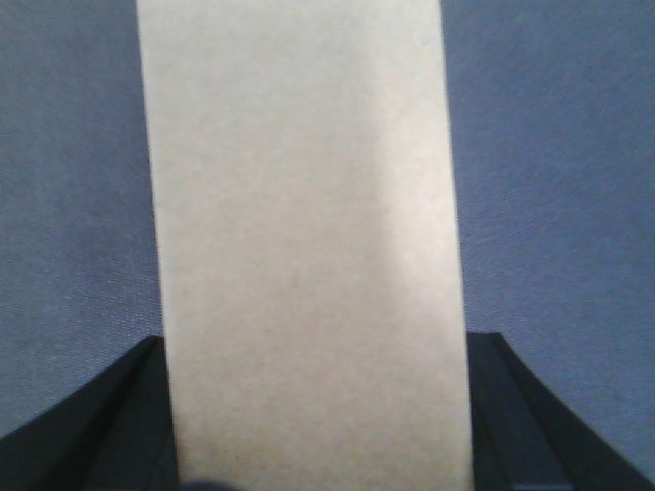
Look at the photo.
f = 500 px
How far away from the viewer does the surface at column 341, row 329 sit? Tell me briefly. Estimated at 3.1 in.
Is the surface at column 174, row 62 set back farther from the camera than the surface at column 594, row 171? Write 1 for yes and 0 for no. 0
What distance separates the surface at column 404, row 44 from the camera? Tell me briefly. Maybe 3.2 in.
